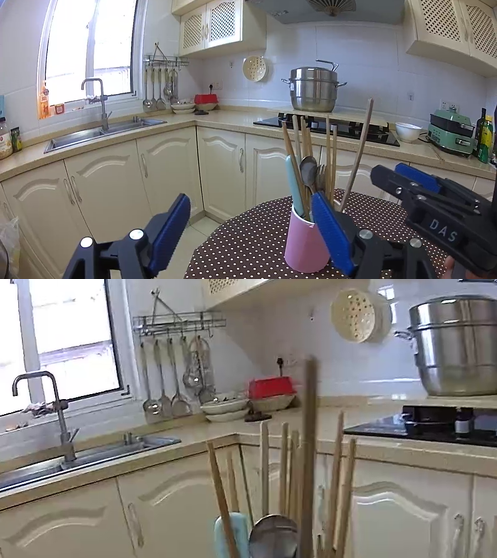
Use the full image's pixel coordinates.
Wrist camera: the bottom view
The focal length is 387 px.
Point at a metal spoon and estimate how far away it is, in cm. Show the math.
Location: (275, 546)
Endpoints: (248, 547), (297, 553)
Size in pixels = sqrt((297 - 248)^2 + (553 - 547)^2) = 49 px
Physical size ≈ 3.3 cm
Distance = focal length * physical size / size in pixels = 387 * 3.3 / 49 = 26.1 cm
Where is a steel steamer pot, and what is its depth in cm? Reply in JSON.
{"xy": [466, 346], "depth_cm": 78.9}
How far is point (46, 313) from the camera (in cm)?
142.9
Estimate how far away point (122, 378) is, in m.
1.67
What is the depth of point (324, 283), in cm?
146.6
